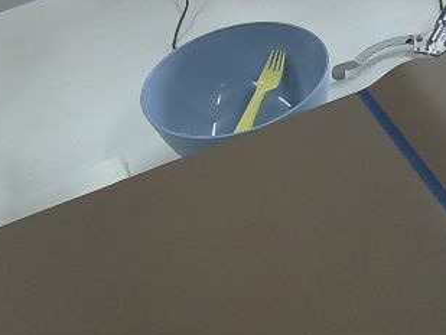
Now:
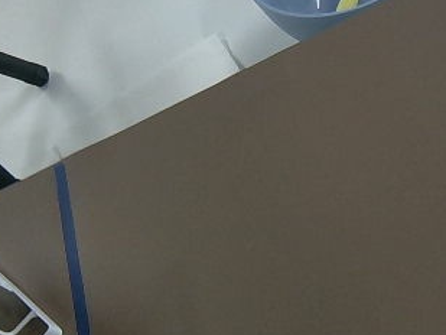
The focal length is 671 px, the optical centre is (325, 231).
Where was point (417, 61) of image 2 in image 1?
[285, 177]
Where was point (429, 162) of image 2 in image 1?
[285, 263]
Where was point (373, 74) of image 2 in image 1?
[245, 186]
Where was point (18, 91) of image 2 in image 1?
out of view
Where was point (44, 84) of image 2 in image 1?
out of view
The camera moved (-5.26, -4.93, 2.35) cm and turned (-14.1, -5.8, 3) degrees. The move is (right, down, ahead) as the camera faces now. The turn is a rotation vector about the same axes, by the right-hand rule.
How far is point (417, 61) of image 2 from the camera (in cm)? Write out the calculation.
In image 1: (285, 177)
Lens distortion: small
Corrected for the turn = (285, 177) rotated by (14.1, 5.8, -3) degrees = (346, 4)
Parallax in x = 346 - 417 = -71 px
Pixels from centre = 346 - 325 = 21 px
Depth = (focal length * move right - pixels from centre * move ahead) / parallax = (671 * (-5.26) - 21 * 2.35) / (-71) = (-3529.46 - 49.35) / (-71) = -3578.81 / (-71) = 50.4 cm
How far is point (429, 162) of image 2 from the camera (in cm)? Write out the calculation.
In image 1: (285, 263)
Lens distortion: small
Corrected for the turn = (285, 263) rotated by (14.1, 5.8, -3) degrees = (351, 96)
Parallax in x = 351 - 429 = -78 px
Pixels from centre = 351 - 325 = 26 px
Depth = (focal length * move right - pixels from centre * move ahead) / parallax = (671 * (-5.26) - 26 * 2.35) / (-78) = (-3529.46 - 61.1) / (-78) = -3590.56 / (-78) = 46.0 cm
